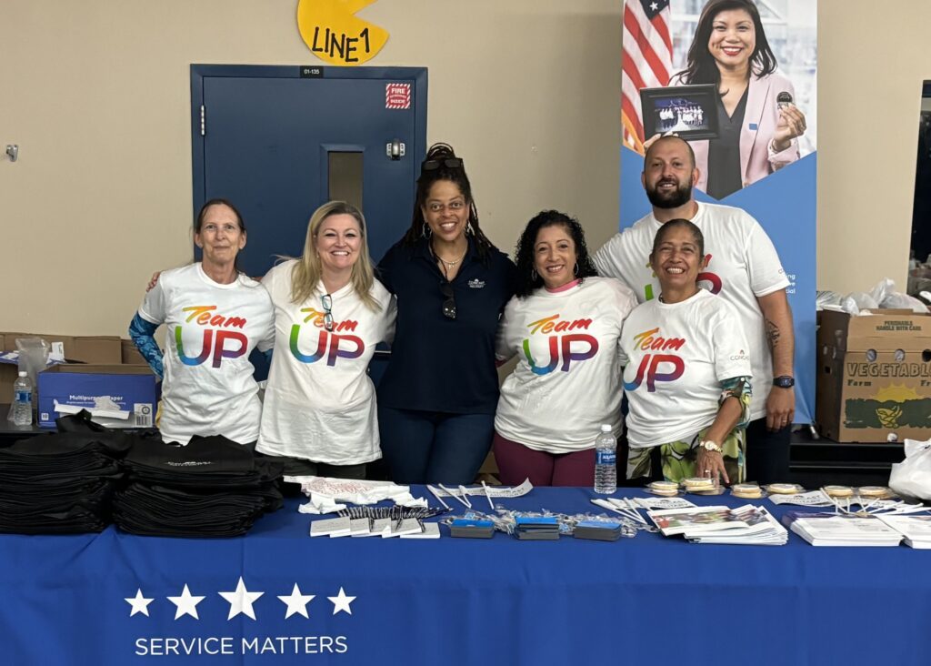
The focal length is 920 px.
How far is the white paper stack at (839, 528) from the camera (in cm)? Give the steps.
Opposite edges: (790, 530), (898, 532)
Real size: about 24.3 cm
Apparent size = sqrt((898 - 790)^2 + (532 - 530)^2) = 108 px
Distance = focal length * real size / apparent size = 920 * 24.3 / 108 = 207.0 cm
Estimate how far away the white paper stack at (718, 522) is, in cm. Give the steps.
Opposite edges: (654, 524), (782, 525)
Real size: about 29.0 cm
Apparent size = sqrt((782 - 654)^2 + (525 - 524)^2) = 128 px
Distance = focal length * real size / apparent size = 920 * 29.0 / 128 = 208.4 cm
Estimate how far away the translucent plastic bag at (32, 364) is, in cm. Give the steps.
Opposite edges: (29, 336), (34, 387)
Real size: about 21.2 cm
Apparent size = sqrt((34 - 29)^2 + (387 - 336)^2) = 51 px
Distance = focal length * real size / apparent size = 920 * 21.2 / 51 = 382.4 cm
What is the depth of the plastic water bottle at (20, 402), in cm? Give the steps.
Opposite edges: (21, 370), (20, 427)
Real size: about 22.0 cm
Apparent size = sqrt((21 - 20)^2 + (427 - 370)^2) = 57 px
Distance = focal length * real size / apparent size = 920 * 22.0 / 57 = 355.1 cm
